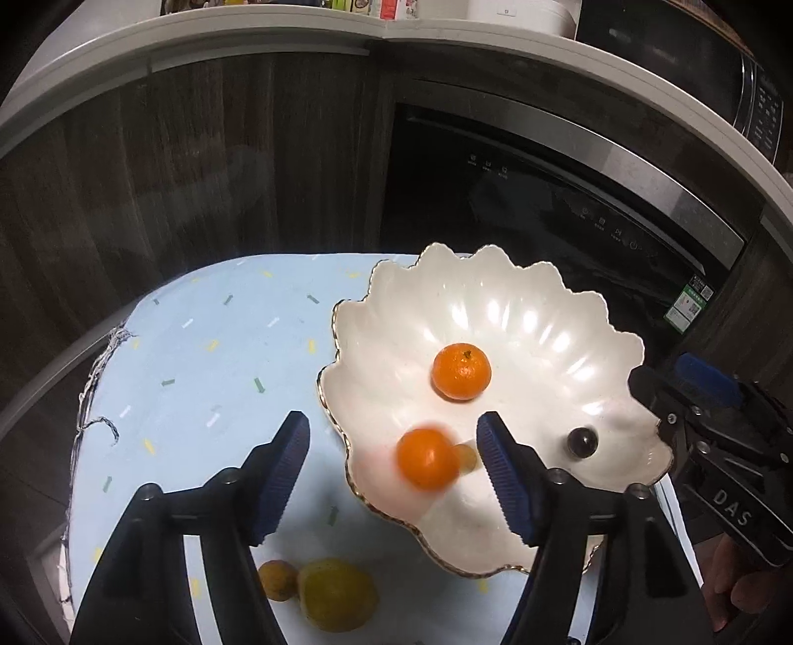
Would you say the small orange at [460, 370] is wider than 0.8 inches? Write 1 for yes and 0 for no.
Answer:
1
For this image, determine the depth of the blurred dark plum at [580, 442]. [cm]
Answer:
19.6
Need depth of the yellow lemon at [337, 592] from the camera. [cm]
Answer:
11.1
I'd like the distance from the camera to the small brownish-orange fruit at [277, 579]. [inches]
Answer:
5.0
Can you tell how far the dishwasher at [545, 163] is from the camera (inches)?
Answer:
12.9
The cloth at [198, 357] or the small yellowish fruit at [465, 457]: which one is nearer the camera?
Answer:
small yellowish fruit
